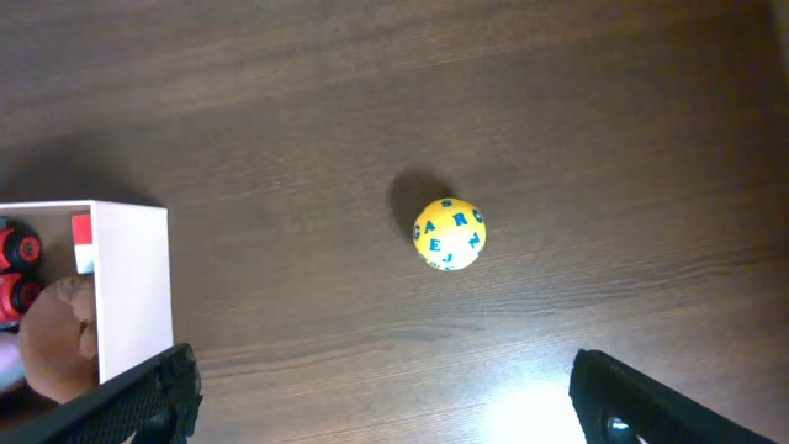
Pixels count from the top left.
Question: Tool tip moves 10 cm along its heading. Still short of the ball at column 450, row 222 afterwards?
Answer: Yep.

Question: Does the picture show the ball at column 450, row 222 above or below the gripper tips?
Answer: The ball at column 450, row 222 appears above the gripper tips in the picture.

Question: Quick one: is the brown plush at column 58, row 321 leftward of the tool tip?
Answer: Yep.

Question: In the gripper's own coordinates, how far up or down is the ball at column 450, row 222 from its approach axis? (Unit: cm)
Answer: The up/down offset of the ball at column 450, row 222 from the tool axis, in the gripper frame, is 7.3 cm down.

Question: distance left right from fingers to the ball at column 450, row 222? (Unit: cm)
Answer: Just about 4.9 cm right.

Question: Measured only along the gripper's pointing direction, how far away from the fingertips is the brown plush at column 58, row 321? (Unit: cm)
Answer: The brown plush at column 58, row 321 is 18.7 cm ahead.

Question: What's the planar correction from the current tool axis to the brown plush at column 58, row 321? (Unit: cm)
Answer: It's 27.3 cm left and 13.9 cm down in the gripper's frame.

